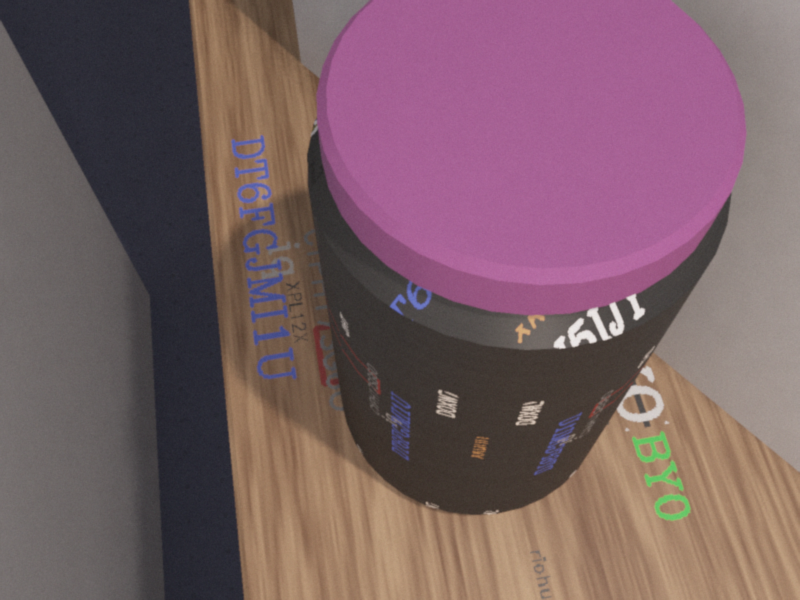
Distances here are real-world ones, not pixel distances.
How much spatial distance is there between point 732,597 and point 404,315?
16.4 centimetres

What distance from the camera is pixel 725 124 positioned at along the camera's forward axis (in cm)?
15.3

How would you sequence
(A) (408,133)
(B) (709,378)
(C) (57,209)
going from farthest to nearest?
(C) (57,209)
(B) (709,378)
(A) (408,133)

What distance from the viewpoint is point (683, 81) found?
15.8 cm

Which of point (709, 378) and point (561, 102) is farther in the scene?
point (709, 378)

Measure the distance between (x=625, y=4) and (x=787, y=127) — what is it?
0.052m

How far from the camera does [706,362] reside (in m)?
0.273

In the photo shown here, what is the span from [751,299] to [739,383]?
41 mm

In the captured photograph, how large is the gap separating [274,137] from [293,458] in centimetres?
13.3

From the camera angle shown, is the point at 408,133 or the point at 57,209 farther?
the point at 57,209

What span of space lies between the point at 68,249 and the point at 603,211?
733 mm

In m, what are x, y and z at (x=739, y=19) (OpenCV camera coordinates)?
(0.073, -0.060, 0.181)

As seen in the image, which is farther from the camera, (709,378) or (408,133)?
(709,378)

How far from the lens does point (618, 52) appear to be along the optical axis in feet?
0.529

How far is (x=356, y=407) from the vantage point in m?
0.233

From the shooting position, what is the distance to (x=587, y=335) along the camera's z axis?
0.504ft

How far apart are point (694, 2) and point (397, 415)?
116mm

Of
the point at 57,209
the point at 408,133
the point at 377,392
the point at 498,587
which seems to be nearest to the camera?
the point at 408,133

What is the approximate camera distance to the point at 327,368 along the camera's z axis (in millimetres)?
290

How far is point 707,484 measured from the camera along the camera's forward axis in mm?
271

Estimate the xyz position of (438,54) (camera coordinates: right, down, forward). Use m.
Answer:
(0.007, -0.047, 0.161)

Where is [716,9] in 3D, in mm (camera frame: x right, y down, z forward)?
(69, -63, 184)

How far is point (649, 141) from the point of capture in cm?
15.1
